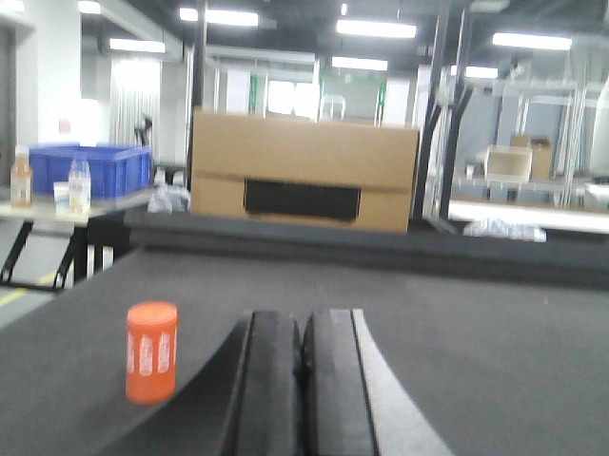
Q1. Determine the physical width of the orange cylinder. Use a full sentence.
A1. The physical width of the orange cylinder comes out to 0.04 m.

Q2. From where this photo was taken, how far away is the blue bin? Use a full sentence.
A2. The picture puts the blue bin at a depth of 1.48 m.

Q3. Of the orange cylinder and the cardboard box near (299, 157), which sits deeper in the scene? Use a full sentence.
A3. In this photo, of the orange cylinder and the cardboard box near (299, 157), the more distant one is the cardboard box.

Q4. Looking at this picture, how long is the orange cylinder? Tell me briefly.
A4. Lengthwise, the orange cylinder comes in at around 0.09 m.

